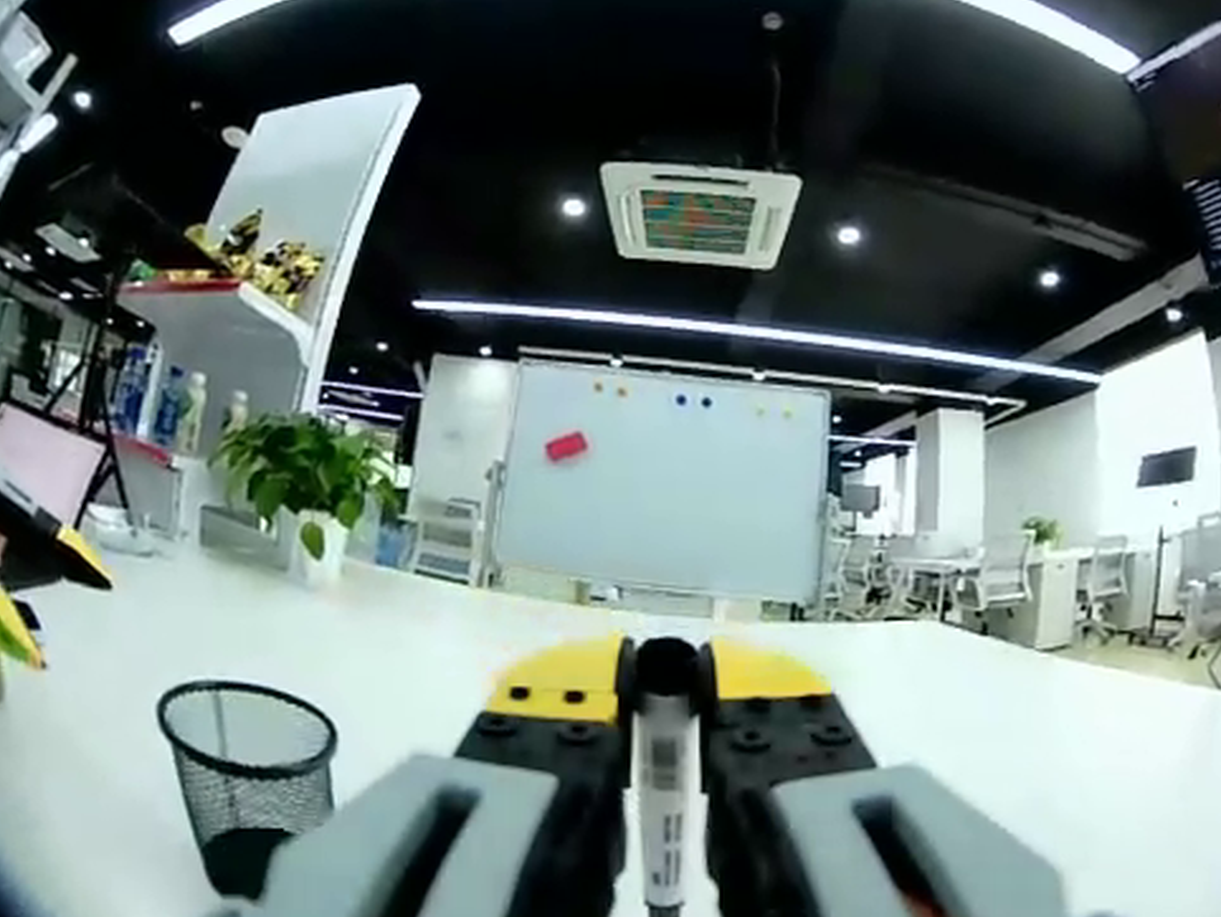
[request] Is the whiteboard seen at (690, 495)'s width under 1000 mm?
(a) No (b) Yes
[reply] b
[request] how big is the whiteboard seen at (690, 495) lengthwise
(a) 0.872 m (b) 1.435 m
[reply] a
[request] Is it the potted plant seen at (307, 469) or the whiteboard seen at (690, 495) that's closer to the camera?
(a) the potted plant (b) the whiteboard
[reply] a
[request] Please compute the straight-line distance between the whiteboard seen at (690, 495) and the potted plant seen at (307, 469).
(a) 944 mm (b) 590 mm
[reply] a
